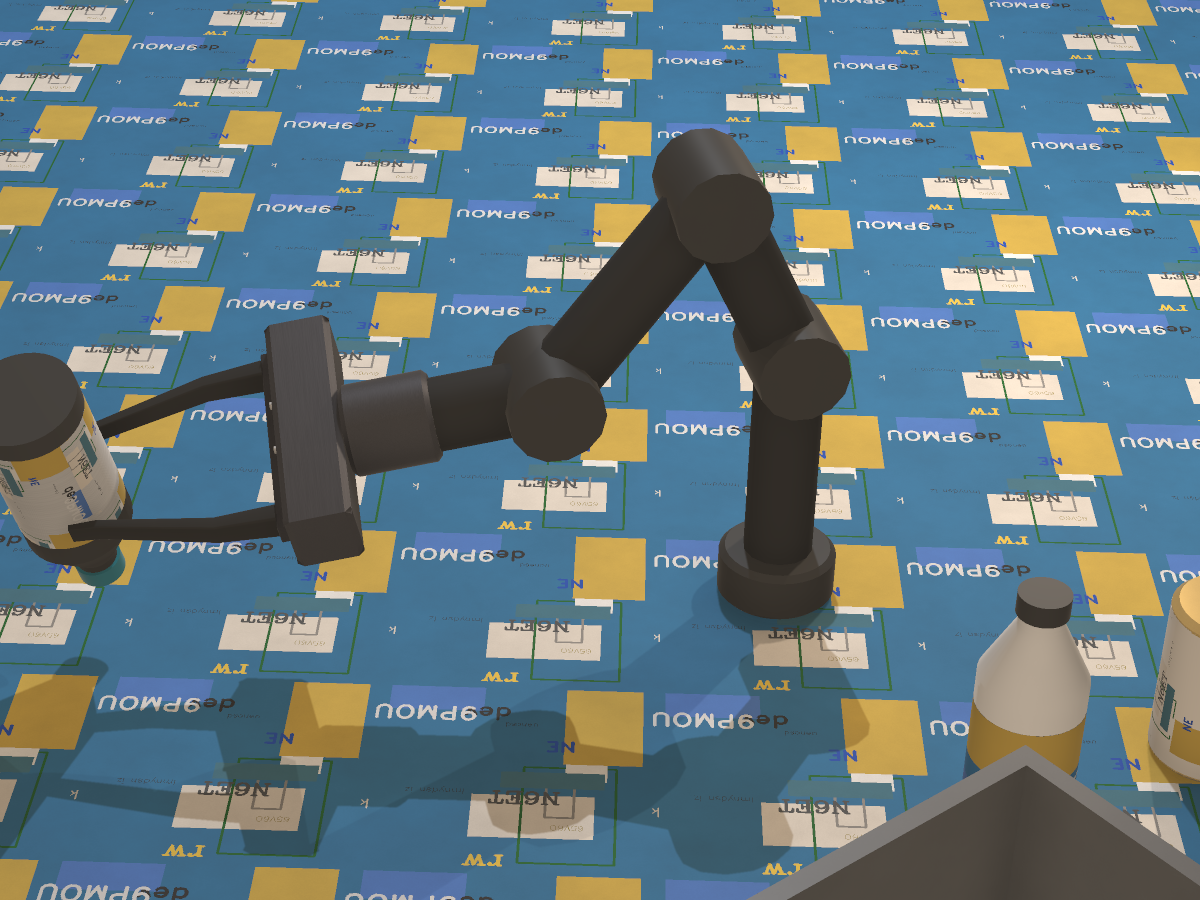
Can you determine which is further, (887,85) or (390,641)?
(887,85)

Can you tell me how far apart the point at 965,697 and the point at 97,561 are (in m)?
0.55

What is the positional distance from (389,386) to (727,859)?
13.52 inches

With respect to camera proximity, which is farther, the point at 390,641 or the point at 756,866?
the point at 390,641

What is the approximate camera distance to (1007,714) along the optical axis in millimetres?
1324

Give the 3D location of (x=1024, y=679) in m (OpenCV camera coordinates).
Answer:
(0.230, 0.125, 1.316)

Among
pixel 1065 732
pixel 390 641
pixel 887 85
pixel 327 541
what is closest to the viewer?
pixel 1065 732

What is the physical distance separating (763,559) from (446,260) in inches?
21.18

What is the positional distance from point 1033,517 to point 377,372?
1.675 feet

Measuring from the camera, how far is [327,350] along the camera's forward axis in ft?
4.86

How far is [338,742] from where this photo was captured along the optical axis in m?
1.48

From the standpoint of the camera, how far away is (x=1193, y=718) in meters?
1.44

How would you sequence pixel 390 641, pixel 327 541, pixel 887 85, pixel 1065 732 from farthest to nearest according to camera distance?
pixel 887 85
pixel 390 641
pixel 327 541
pixel 1065 732

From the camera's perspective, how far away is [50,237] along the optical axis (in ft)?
6.68

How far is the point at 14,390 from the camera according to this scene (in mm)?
1403

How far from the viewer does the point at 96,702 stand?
1.51m

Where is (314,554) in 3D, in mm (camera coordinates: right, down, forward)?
(-169, 62, 1435)

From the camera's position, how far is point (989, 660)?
1.33 m

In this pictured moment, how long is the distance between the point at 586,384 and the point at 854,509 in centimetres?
34.2

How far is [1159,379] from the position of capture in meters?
1.87

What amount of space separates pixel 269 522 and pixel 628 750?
260 mm

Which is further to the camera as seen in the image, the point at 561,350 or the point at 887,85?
the point at 887,85

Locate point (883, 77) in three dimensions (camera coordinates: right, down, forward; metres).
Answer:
(0.275, -0.362, 2.356)
